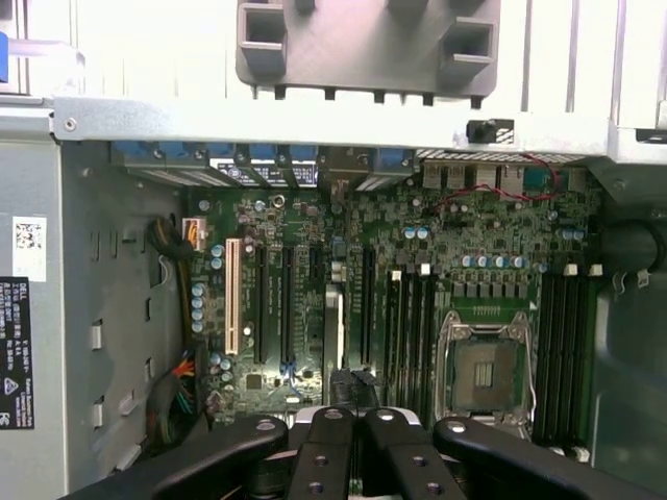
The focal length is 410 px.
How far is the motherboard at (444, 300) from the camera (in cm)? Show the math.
Actual size ≈ 31.5 cm
Edges: (192, 290), (593, 306)
Size in pixels = √((593 - 192)² + (306 - 290)²) = 401 px
Distance = focal length × actual size / size in pixels = 410 × 31.5 / 401 = 32.2 cm
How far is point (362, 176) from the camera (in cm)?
22.0
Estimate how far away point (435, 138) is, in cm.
16.5
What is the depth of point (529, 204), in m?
0.321
